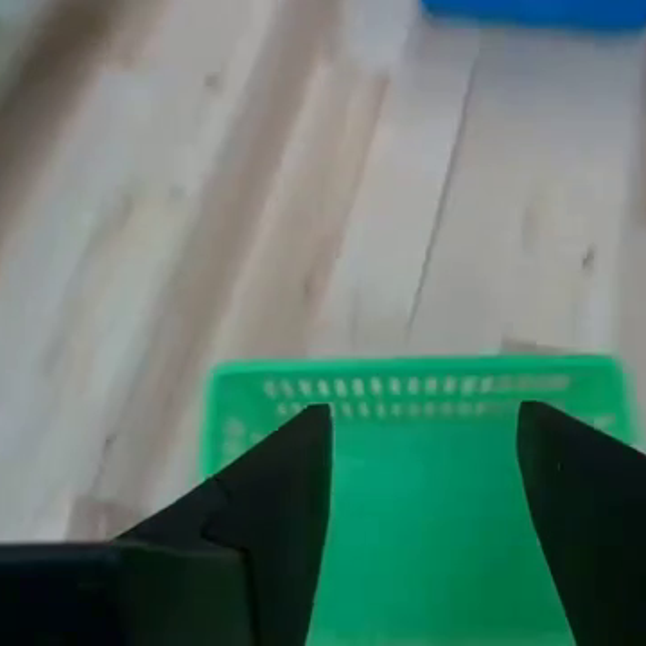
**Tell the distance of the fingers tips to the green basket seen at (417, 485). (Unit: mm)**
143

